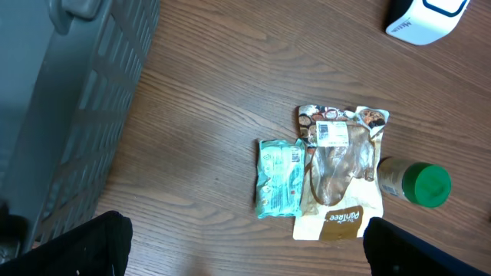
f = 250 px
In a horizontally flipped copy of this photo, is the green packet at (281,154) to the right or left of the jar?

right

A point one quarter of the way from the jar toward the green packet at (281,154) lies on which side of the jar, left or right?

left

